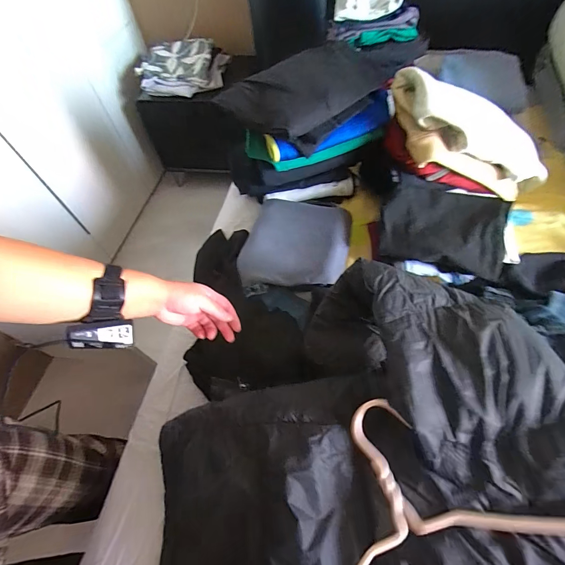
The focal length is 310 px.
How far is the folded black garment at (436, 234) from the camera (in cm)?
63.4
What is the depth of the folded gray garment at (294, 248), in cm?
68.2
